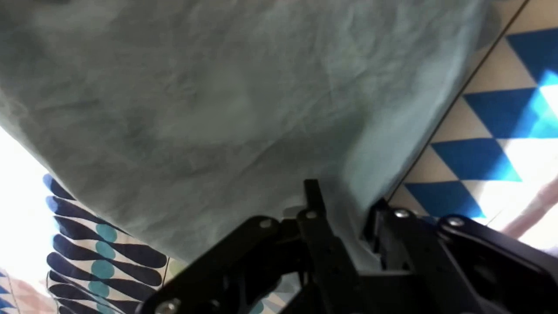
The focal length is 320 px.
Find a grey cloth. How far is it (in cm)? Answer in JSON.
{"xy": [185, 104], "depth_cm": 15.9}
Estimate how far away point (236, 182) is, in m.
0.171
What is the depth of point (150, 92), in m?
0.160
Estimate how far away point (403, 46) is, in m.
0.124
